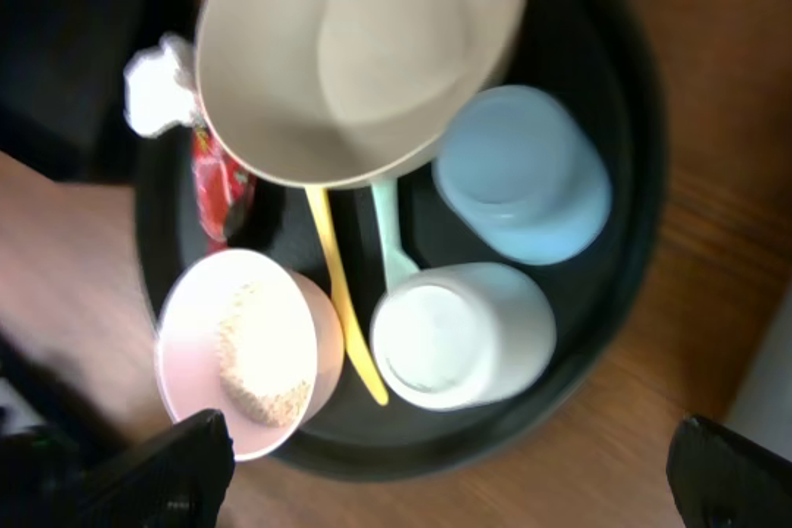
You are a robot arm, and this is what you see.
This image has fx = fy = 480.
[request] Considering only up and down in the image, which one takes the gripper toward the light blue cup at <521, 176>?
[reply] up
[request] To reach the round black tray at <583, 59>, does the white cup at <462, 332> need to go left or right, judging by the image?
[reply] right
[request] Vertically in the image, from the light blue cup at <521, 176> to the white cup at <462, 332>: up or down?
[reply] down
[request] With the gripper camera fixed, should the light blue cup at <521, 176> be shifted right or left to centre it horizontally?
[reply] left
